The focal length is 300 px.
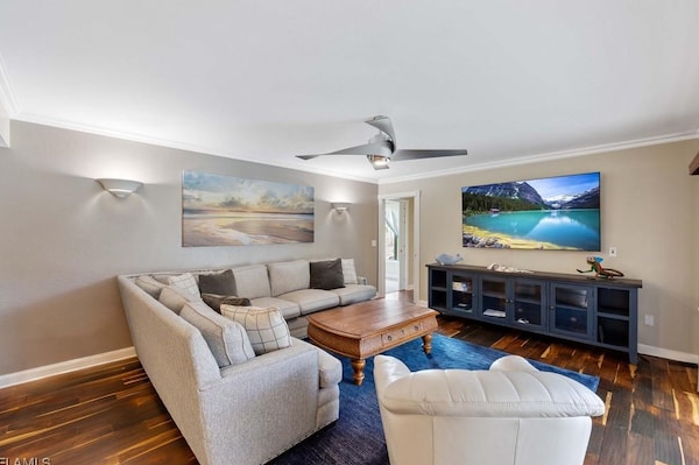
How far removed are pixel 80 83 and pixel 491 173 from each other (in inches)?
186

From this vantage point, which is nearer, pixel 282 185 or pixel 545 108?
pixel 545 108

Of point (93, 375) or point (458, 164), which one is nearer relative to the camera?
point (93, 375)

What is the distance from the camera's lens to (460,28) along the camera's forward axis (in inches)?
60.7

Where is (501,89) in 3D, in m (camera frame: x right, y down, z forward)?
(1.10, -1.04, 2.20)

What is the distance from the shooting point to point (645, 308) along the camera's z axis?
3.37m

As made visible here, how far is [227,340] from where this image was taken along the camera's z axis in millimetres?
1634

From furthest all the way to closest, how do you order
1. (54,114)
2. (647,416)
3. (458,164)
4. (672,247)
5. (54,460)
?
(458,164), (672,247), (54,114), (647,416), (54,460)

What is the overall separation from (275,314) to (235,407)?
0.55 m

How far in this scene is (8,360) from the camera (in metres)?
2.59

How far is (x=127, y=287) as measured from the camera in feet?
8.54

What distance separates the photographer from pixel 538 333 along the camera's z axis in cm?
386

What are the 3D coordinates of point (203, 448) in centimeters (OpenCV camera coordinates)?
(-75, 110, 154)

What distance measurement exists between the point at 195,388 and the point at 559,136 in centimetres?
399

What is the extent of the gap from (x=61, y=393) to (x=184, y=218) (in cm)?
191

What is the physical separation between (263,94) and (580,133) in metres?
3.21

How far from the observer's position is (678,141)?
10.5 feet

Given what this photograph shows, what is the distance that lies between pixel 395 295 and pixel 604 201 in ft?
12.6

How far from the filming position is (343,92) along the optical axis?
2.21 m

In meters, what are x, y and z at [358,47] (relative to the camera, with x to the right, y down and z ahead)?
(0.05, -1.05, 1.69)

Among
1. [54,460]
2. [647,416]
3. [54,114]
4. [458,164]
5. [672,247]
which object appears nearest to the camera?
[54,460]

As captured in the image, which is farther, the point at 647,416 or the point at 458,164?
the point at 458,164

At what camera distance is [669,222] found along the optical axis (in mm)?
3263
